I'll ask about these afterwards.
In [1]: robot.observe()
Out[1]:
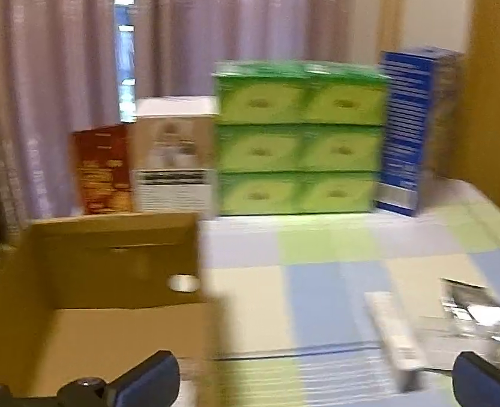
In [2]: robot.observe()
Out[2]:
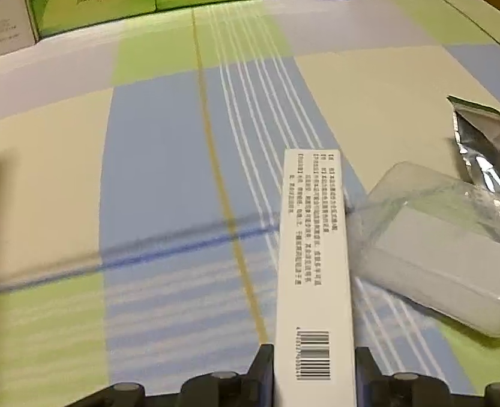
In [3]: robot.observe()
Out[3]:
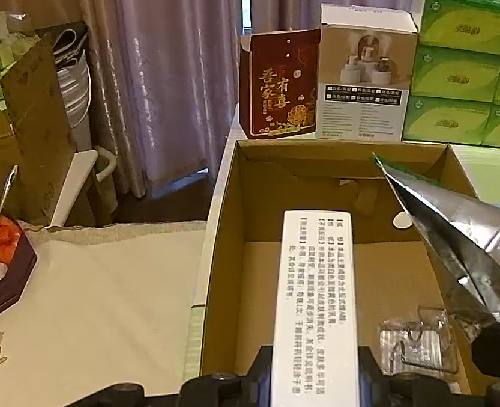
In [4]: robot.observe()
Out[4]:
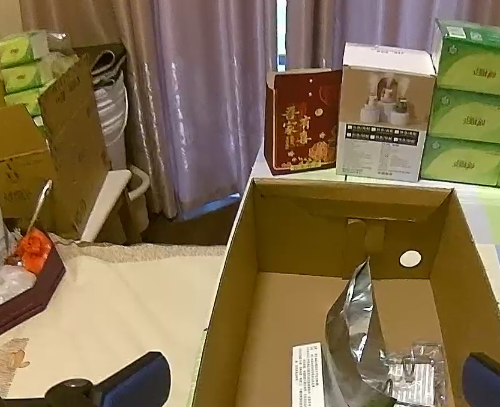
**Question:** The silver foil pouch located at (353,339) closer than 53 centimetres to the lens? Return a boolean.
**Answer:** True

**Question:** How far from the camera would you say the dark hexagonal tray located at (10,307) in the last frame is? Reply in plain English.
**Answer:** The dark hexagonal tray located at (10,307) in the last frame sits about 82.4 centimetres away.

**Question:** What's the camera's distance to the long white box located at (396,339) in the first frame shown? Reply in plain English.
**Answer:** It's about 42.7 centimetres away.

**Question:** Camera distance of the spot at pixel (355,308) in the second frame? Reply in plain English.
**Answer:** Depth: 19.0 centimetres.

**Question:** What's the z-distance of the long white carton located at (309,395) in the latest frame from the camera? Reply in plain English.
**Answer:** 33.5 centimetres or so.

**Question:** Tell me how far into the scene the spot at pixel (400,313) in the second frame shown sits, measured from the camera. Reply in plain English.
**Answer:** That's 18.6 centimetres.

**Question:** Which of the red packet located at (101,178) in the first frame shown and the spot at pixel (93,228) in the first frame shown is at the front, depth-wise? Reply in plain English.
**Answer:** The spot at pixel (93,228) in the first frame shown, it seems.

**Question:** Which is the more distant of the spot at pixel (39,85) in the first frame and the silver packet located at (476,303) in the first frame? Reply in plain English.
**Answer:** the spot at pixel (39,85) in the first frame

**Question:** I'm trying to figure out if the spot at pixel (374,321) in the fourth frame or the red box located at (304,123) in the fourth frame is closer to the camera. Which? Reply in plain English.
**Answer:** The nearer one is the spot at pixel (374,321) in the fourth frame.

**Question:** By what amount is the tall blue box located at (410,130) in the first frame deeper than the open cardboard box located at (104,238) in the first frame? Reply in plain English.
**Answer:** The tall blue box located at (410,130) in the first frame is farther by 20.1 centimetres.

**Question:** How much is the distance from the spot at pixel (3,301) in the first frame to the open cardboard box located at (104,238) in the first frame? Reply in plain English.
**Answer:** I get 14.4 centimetres.

